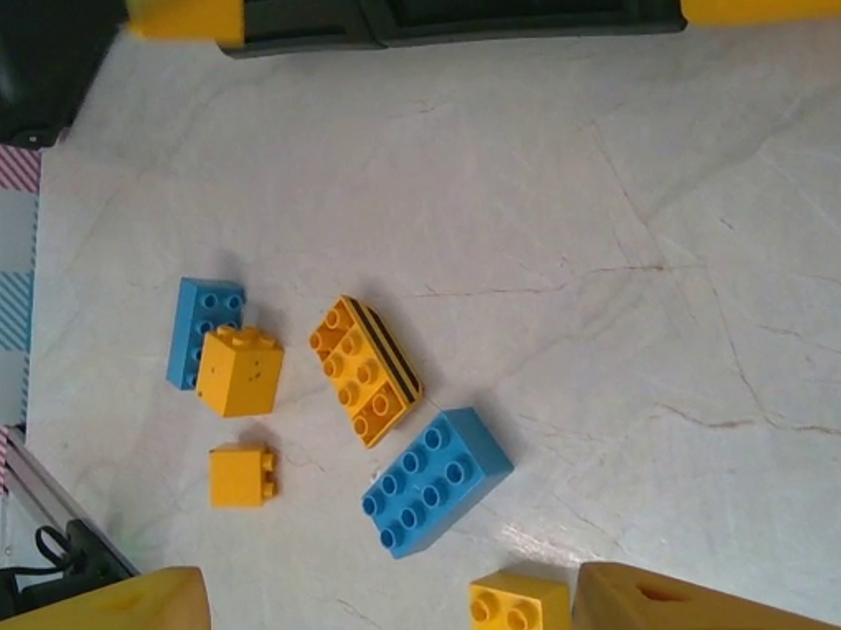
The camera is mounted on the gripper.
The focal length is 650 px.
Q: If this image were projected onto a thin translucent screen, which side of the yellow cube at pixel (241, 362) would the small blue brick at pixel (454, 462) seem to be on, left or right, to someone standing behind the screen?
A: left
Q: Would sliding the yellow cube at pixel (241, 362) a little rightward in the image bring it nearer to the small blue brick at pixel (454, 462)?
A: yes
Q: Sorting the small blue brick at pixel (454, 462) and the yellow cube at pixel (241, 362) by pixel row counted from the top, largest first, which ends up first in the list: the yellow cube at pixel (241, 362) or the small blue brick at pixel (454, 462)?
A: the small blue brick
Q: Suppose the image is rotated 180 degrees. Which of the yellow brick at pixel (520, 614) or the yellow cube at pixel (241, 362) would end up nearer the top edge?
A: the yellow brick
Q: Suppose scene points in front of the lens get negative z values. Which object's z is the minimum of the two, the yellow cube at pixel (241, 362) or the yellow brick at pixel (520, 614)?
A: the yellow cube
